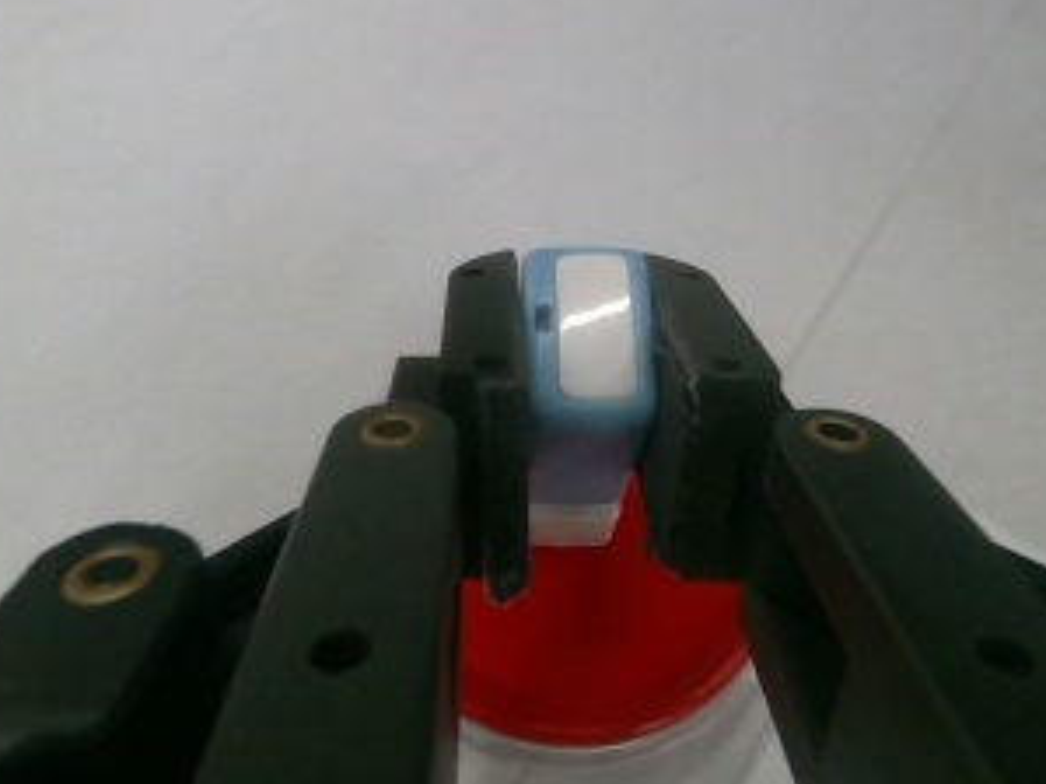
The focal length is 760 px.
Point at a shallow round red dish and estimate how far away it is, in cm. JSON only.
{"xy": [596, 663], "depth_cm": 12.2}
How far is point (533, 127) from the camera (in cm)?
19.3
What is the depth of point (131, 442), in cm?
15.1
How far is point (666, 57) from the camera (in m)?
0.207
